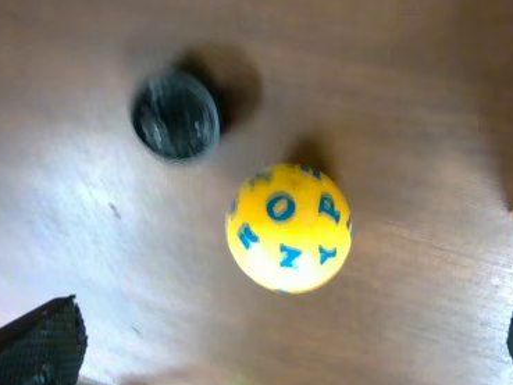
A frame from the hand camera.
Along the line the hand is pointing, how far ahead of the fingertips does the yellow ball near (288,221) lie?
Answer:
Around 10.4 cm.
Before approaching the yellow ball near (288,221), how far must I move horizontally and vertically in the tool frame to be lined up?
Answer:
Left 0.5 cm, down 4.5 cm.
